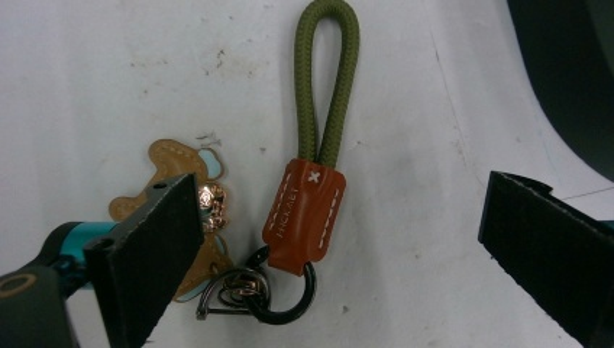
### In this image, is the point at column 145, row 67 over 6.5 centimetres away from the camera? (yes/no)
yes

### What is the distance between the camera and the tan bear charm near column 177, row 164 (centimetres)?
11.5 centimetres

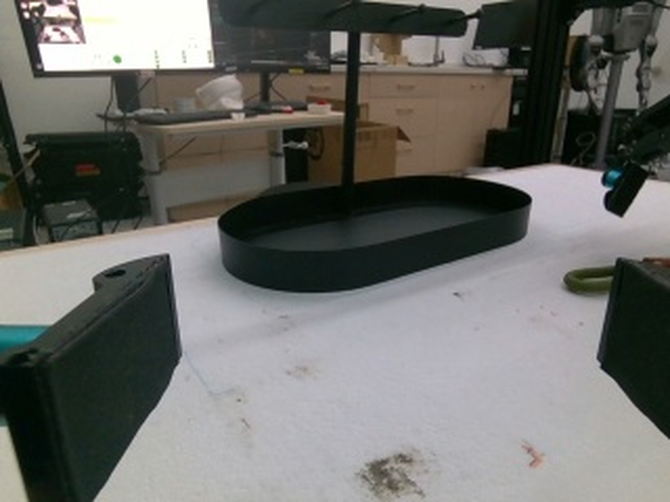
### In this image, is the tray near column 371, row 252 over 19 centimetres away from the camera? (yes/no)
yes

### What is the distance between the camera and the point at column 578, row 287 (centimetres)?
31.4 centimetres

